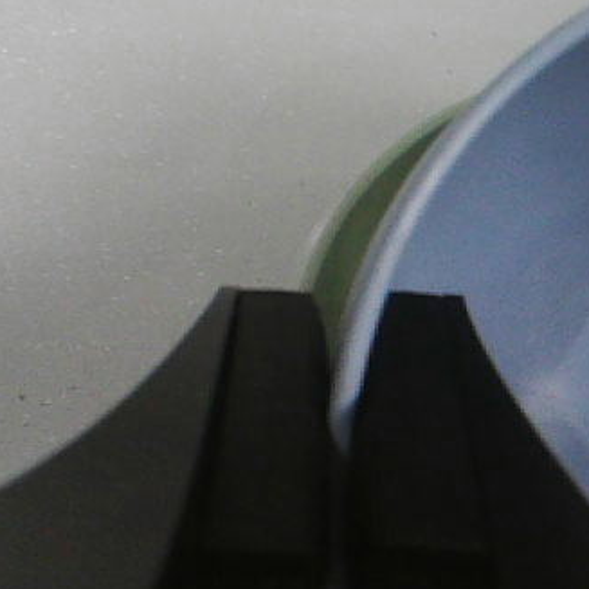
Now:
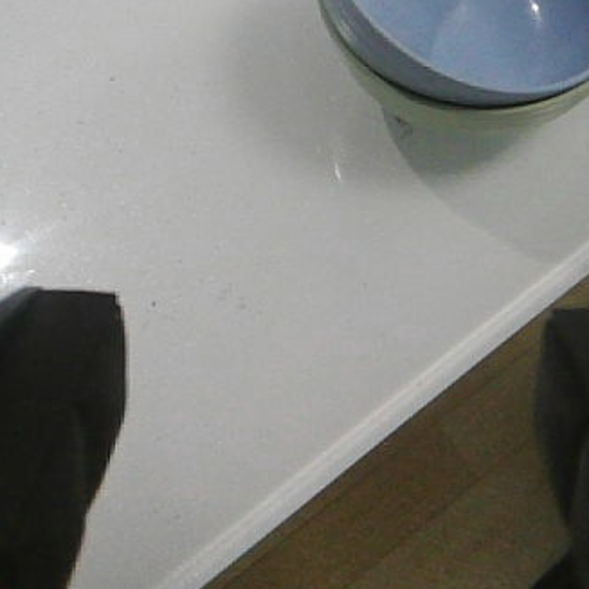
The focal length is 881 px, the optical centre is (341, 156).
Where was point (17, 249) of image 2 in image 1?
out of view
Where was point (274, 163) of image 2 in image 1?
hidden
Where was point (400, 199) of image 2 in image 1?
out of view
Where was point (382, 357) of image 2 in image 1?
out of view
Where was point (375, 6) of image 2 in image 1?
hidden
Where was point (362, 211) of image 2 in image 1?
out of view
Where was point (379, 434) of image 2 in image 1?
out of view
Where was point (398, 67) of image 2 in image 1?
out of view
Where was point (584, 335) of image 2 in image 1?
on the gripper
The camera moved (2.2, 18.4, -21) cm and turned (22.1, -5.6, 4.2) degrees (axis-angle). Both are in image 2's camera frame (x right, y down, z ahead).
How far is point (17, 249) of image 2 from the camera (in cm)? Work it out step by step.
Match in image 1: out of view, so can't triangulate
Depth by eye ≈ 37.4 cm
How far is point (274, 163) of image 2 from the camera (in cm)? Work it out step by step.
Match in image 1: hidden, so can't triangulate
Depth by eye ≈ 38.9 cm
